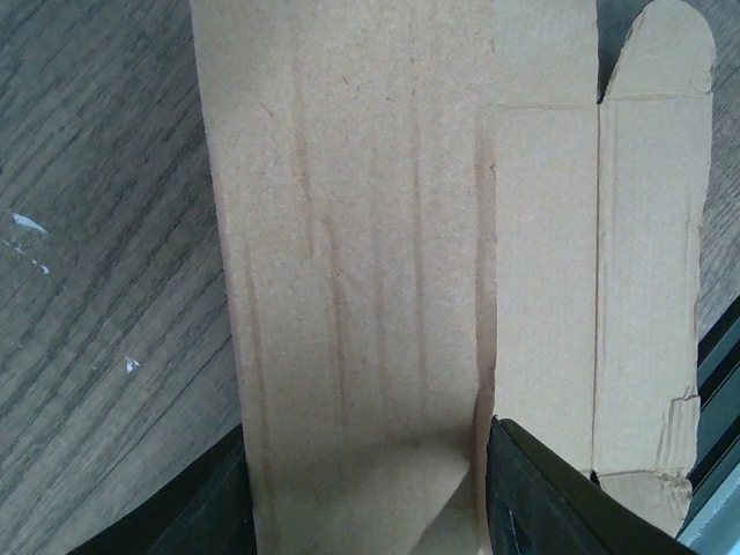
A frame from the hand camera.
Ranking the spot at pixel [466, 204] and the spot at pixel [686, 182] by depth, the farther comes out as the spot at pixel [686, 182].
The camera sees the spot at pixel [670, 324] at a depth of 22 cm.
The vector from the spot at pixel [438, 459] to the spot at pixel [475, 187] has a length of 5 cm.
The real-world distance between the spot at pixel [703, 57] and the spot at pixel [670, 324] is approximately 12 cm.
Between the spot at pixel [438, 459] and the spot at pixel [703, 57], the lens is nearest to the spot at pixel [438, 459].
